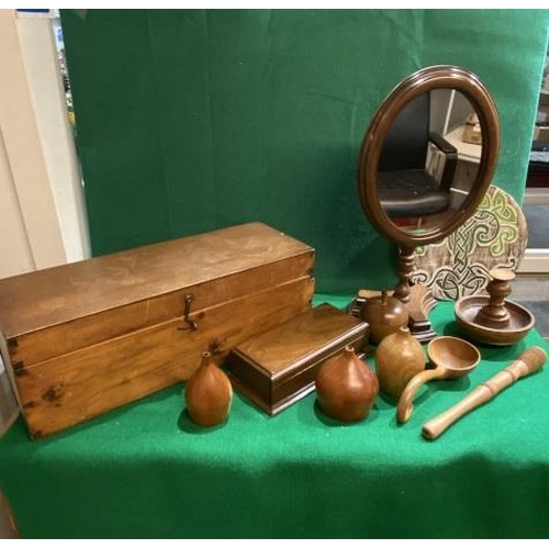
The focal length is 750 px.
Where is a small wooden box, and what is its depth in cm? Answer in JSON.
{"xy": [292, 356], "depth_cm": 110.1}
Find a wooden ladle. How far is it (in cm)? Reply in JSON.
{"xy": [445, 368], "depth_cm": 111.6}
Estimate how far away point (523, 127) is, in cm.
129.2
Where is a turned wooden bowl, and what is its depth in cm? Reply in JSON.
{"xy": [489, 327], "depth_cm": 119.2}
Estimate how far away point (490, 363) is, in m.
1.175
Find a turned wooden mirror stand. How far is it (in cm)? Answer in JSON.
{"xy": [426, 170], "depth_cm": 118.8}
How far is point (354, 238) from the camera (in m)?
1.356
